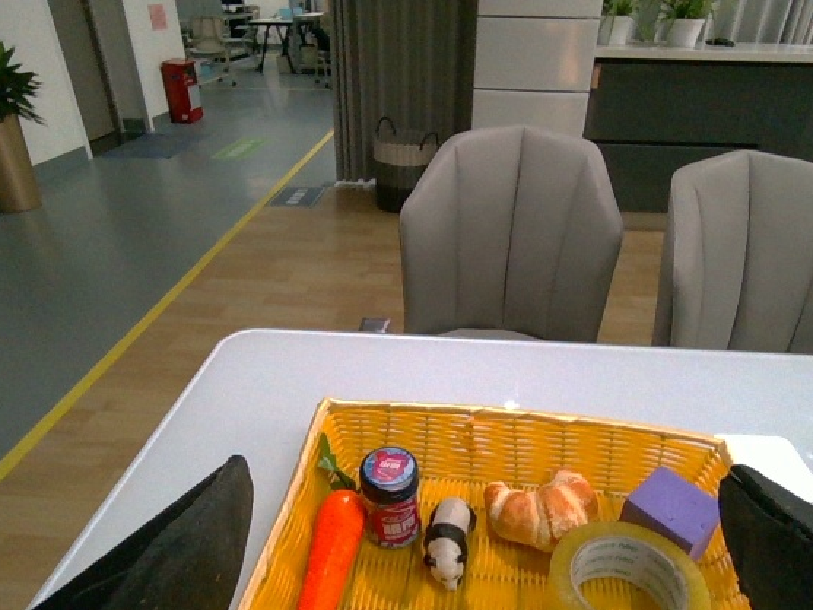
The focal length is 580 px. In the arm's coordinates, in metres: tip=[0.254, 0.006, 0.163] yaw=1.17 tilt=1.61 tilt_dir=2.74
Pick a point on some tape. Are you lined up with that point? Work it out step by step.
Tape: at (628, 604)
Going straight down, the gripper lands: below the picture
Error right in the picture ≈ 0.158 m
Error up in the picture ≈ 0.229 m
Picture right, in the arm's axes = (cos(yaw), sin(yaw)) = (cos(1.17), sin(1.17)) = (0.390, 0.921)
Picture up, in the arm's axes = (-sin(yaw), cos(yaw)) = (-0.921, 0.390)
Move = error right × picture right + error up × picture up = 0.158 × (0.390, 0.921) + 0.229 × (-0.921, 0.390) = (-0.149, 0.235) m
Target = tip + move = (0.254, 0.006) + (-0.149, 0.235) = (0.105, 0.241) m
Distance to move = √((-0.149)² + 0.235²) = 0.278 m
Lined up (within 0.02 m)? 0.278 ≥ 0.02, so no
